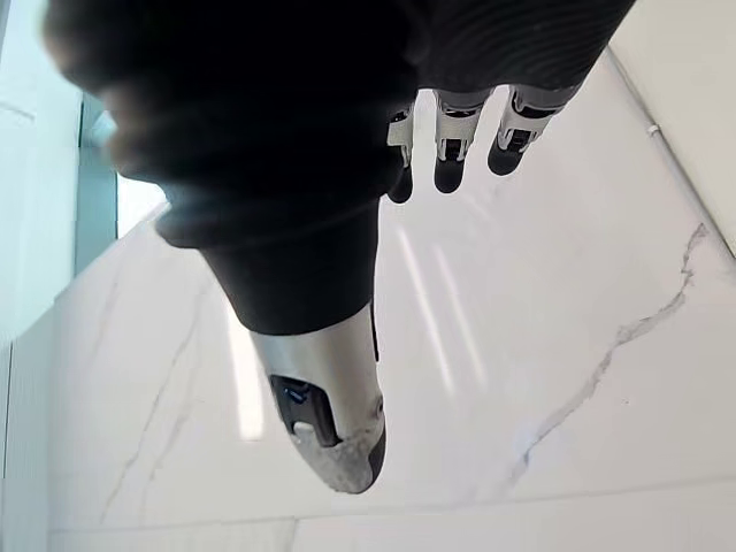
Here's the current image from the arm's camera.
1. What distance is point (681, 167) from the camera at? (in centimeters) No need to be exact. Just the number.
36
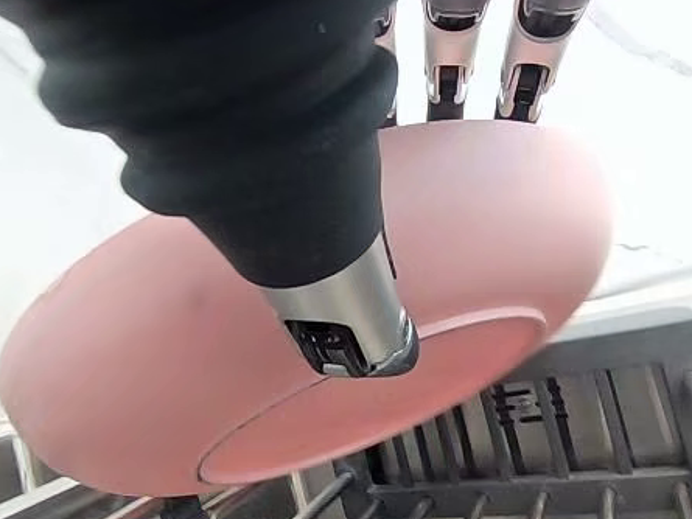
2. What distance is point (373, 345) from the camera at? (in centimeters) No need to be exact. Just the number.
9
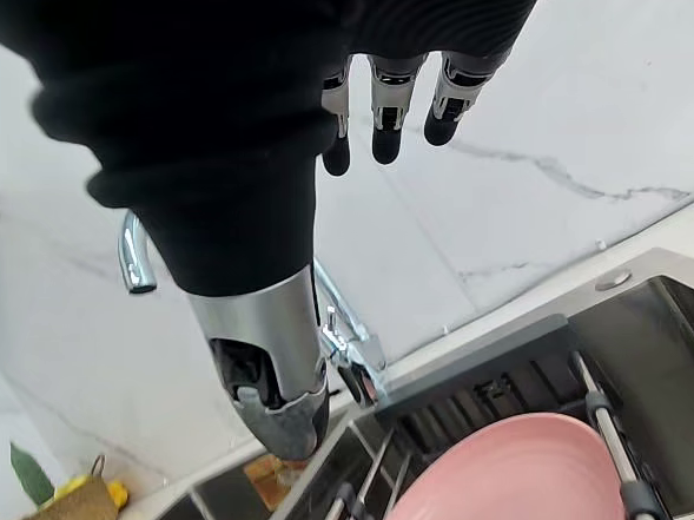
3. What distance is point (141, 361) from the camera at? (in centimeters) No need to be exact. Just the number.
68
